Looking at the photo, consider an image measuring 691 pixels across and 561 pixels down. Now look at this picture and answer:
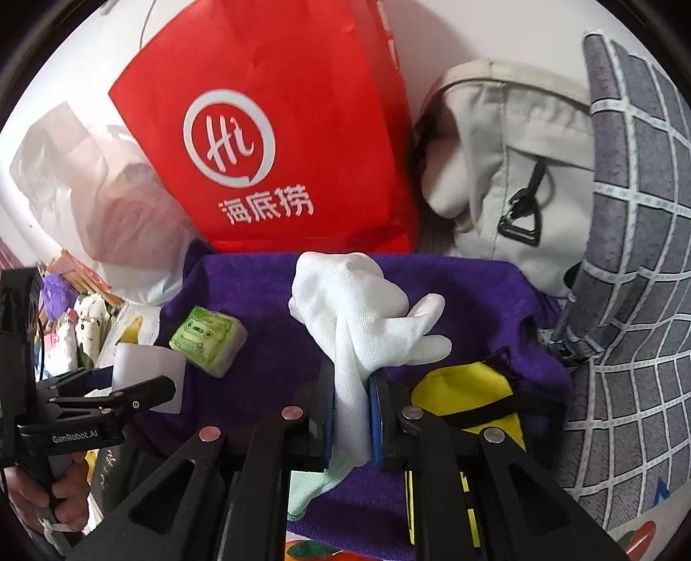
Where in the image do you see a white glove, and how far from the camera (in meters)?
(354, 302), 0.104 meters

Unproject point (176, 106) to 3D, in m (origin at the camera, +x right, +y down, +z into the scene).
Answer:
(-0.132, -0.142, 0.131)

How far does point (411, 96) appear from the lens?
198mm

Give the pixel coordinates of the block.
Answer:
[142, 367]

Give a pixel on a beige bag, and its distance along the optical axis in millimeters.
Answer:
(518,150), 128 millimeters

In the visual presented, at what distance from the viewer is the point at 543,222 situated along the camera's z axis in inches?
5.63

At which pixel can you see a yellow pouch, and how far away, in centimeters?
(466, 397), 13.2 centimeters

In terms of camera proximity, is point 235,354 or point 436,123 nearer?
point 436,123

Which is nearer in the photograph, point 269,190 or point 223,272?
point 269,190

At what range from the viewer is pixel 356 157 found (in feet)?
0.511

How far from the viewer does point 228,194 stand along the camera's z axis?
202mm

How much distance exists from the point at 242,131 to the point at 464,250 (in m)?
0.197

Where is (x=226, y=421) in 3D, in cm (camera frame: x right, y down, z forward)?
(-10.7, 11.0, 19.1)

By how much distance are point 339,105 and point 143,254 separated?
0.899ft

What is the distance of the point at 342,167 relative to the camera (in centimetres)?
16.4

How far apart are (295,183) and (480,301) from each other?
0.163 m

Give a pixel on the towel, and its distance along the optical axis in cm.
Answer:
[475,293], 18.5 cm

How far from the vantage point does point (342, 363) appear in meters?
0.101

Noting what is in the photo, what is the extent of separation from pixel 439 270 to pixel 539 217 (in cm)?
8.8

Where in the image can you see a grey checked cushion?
(639, 258)

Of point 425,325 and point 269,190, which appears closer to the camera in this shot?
point 425,325

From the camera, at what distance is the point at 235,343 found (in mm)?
221

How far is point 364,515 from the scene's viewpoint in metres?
0.126
